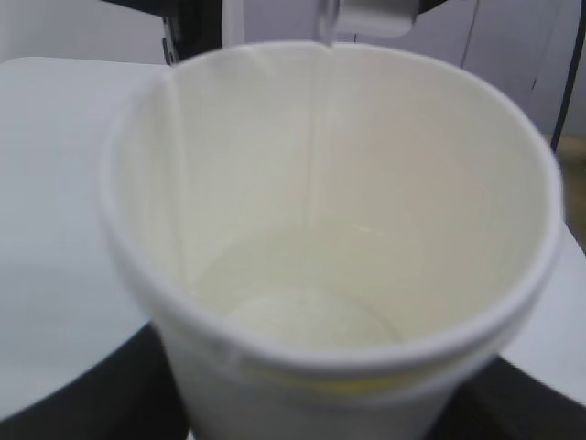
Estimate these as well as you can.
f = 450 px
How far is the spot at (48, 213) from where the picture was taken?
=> 291 millimeters.
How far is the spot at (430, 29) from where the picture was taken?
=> 829 millimeters.
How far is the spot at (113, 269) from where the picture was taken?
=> 251 millimeters.
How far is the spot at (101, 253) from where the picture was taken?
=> 261 millimeters.
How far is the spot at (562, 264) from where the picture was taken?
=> 270 millimeters.
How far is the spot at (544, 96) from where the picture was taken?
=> 914 millimeters.
